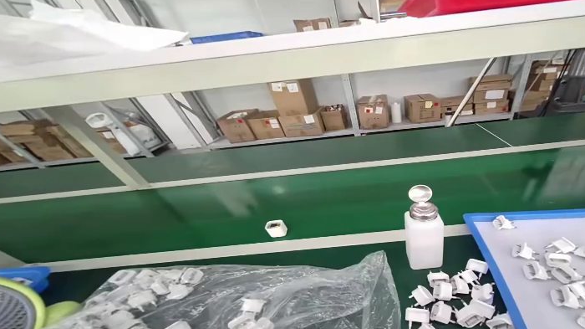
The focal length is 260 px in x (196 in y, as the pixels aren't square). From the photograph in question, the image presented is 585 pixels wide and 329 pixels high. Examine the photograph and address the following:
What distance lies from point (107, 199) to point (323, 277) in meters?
0.819

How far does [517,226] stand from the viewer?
39.5 centimetres

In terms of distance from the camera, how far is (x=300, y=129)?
3.361 m

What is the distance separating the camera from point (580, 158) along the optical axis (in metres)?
1.167

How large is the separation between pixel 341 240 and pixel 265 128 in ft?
10.140

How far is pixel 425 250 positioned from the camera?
1.175 feet

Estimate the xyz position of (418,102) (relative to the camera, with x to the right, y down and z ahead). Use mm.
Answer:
(1478, -997, 3061)

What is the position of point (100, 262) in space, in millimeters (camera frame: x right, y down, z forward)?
(-390, 280, 658)

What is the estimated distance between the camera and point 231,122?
12.146 ft

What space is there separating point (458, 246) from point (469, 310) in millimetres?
292

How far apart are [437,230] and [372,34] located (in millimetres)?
346

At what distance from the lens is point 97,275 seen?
0.787 metres

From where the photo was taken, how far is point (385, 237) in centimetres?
47.8

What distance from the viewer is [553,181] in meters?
1.383

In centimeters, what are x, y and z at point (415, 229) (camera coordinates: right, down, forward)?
(17.8, 12.5, 34.7)

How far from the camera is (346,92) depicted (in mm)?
3173
